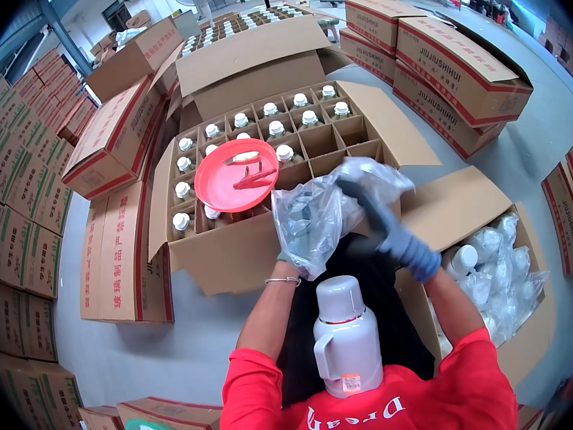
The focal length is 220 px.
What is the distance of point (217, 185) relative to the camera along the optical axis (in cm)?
58.8

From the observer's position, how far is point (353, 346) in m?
0.322

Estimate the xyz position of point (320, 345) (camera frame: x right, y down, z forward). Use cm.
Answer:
(5.4, 20.9, 30.4)

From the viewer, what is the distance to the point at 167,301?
896 millimetres

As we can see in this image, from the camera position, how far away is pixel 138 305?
2.277 feet

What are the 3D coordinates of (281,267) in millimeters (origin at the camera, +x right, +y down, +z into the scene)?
(-8, 87, 356)

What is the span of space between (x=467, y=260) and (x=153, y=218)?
3.784 ft

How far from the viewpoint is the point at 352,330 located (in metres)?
0.333

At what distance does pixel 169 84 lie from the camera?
1197mm

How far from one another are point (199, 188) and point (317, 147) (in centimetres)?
37.2

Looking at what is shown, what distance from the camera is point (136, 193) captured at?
2.932 feet

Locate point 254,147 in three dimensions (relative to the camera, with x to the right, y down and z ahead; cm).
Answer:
(-9.3, -19.8, 61.8)

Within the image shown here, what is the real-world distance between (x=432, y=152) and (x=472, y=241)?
1.122ft

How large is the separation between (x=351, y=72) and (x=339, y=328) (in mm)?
1708

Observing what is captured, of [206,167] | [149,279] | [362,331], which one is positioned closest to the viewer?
[362,331]

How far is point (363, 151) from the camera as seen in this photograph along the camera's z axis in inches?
23.18

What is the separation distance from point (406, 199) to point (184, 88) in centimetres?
99.4

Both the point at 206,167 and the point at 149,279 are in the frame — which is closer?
the point at 206,167

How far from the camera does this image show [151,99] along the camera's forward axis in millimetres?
1054

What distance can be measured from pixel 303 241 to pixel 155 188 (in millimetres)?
753

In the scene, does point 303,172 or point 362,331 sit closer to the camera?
point 362,331

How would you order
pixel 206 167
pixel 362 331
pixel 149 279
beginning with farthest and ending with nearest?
pixel 149 279 → pixel 206 167 → pixel 362 331
